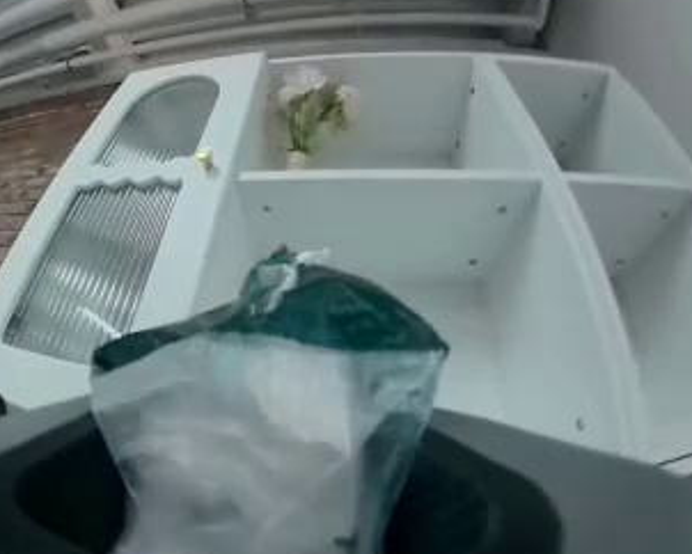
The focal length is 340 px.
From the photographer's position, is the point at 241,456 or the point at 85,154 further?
the point at 85,154

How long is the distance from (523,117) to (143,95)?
2.224ft

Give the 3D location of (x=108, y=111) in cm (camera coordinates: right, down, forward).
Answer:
(-43.9, -31.0, 49.9)

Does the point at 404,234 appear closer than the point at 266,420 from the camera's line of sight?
No

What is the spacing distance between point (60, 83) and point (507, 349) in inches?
82.78

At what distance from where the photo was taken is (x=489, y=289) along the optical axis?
597 mm

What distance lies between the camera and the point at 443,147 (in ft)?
2.529

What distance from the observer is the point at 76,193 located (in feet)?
1.300

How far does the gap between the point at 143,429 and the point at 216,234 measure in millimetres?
327

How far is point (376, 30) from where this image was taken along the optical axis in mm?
1171

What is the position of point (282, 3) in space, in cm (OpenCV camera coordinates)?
(-17.8, -98.2, 100.1)

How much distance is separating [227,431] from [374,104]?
0.725 meters

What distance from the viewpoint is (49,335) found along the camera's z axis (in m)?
0.297

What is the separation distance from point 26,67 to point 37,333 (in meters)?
1.794

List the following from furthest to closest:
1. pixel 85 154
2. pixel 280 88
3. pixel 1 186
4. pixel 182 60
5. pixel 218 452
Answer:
pixel 182 60 > pixel 1 186 > pixel 280 88 > pixel 85 154 > pixel 218 452

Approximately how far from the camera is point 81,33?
3.112 ft

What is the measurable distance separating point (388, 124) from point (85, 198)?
61.3 centimetres

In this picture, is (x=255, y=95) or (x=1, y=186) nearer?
(x=255, y=95)

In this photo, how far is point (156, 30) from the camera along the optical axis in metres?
1.061

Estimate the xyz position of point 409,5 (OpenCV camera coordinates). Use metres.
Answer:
(0.287, -0.972, 1.067)

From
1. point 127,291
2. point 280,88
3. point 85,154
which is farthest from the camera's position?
point 280,88

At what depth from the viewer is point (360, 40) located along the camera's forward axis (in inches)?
47.17

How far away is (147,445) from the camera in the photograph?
66 millimetres
